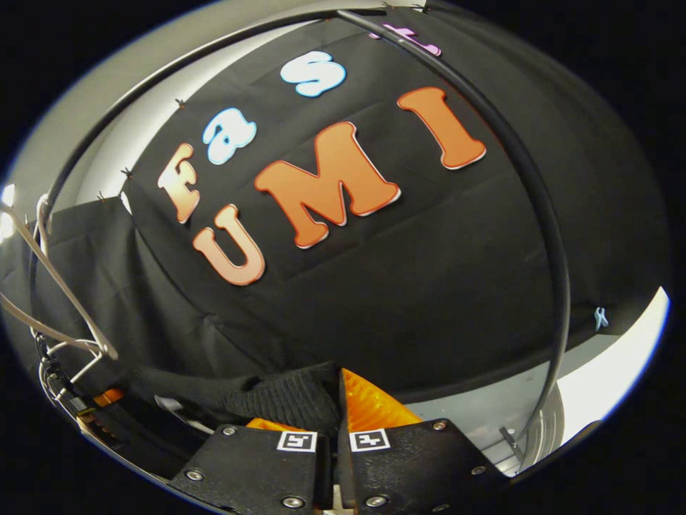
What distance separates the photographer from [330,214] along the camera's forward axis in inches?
29.05

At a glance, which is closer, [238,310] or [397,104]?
[397,104]

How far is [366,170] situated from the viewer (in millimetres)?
668

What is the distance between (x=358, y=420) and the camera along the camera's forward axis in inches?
3.19

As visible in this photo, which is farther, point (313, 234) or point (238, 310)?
point (238, 310)

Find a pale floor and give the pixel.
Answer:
[610, 357]

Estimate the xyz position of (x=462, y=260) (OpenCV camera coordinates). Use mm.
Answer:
(417, 8, 720)

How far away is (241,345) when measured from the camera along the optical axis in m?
0.99

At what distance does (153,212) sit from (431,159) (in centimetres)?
134.4

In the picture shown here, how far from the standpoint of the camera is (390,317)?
0.84 meters

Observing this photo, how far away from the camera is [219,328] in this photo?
0.97m

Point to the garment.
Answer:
(290, 400)

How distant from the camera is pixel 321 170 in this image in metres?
0.69

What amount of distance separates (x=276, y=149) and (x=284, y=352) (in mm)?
1016

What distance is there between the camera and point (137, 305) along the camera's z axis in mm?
753

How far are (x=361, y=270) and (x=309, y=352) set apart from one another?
21.52 inches

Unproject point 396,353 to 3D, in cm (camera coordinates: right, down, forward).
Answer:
(24.0, 47.4, 90.4)

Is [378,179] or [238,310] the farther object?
[238,310]

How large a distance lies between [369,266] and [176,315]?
97.4 centimetres
